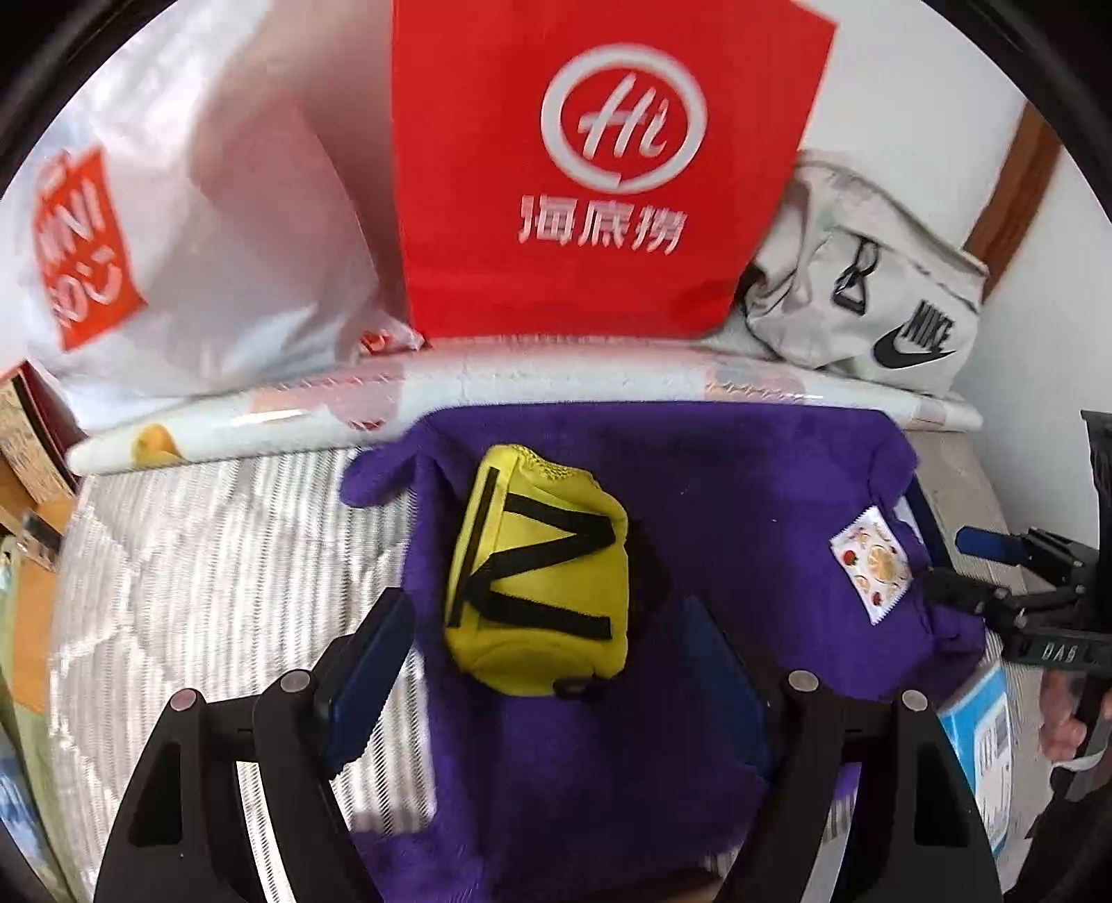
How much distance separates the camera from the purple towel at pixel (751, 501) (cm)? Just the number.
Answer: 23.1
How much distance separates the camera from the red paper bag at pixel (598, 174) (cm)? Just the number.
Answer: 17.7
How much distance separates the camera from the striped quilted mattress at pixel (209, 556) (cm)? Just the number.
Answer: 17.1
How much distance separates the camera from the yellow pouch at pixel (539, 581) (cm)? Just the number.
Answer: 16.4
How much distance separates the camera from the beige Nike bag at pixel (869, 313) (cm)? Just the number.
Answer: 24.4
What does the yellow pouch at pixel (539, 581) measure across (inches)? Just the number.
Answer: 2.9
